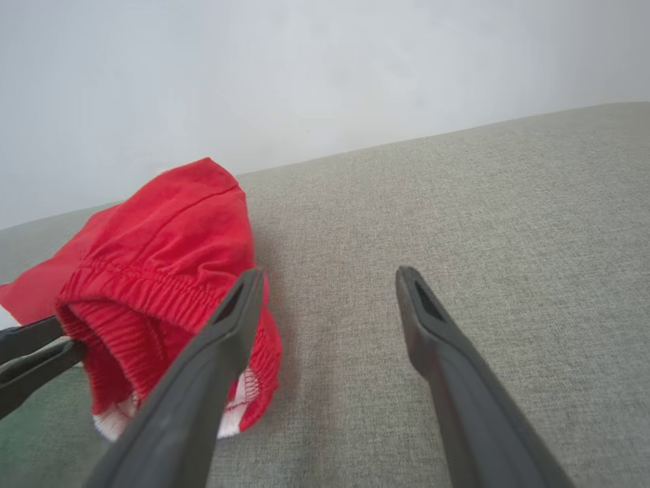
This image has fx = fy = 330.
the spot at (586, 51) observed depth	44.9 cm.
garment pixel	(210, 244)
